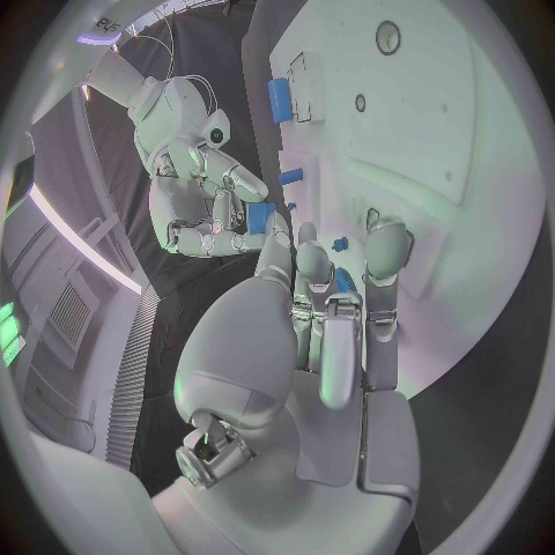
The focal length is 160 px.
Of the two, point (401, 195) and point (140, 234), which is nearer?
point (401, 195)

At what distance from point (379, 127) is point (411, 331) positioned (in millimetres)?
141

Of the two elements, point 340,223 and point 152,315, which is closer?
point 340,223

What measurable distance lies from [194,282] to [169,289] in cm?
28.6

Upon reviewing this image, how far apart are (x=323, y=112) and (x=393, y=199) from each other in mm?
119

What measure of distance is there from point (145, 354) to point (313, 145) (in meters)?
1.603

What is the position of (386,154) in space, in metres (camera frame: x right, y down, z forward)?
(0.079, -0.073, 0.086)

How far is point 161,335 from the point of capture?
1060mm

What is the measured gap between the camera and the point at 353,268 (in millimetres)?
190

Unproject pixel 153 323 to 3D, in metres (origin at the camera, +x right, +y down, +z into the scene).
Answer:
(-1.197, 0.342, 1.188)

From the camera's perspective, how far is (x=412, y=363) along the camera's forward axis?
0.115m

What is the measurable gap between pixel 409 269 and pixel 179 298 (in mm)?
1544

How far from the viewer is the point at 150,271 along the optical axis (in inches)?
44.47

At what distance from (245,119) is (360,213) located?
1044 millimetres

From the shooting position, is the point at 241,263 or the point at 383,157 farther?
the point at 241,263

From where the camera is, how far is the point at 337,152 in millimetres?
148

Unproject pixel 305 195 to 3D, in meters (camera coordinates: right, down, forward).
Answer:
(0.043, -0.109, 0.244)

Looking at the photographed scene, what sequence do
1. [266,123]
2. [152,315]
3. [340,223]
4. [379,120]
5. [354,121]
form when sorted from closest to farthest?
[379,120] < [354,121] < [340,223] < [266,123] < [152,315]

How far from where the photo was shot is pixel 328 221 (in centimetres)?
21.9

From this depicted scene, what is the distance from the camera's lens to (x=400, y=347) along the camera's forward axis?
131mm

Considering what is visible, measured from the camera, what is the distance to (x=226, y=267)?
51.25 inches

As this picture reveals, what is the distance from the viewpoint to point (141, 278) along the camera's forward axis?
1.816 meters

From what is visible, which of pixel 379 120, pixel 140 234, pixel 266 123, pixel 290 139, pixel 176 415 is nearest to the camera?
pixel 379 120
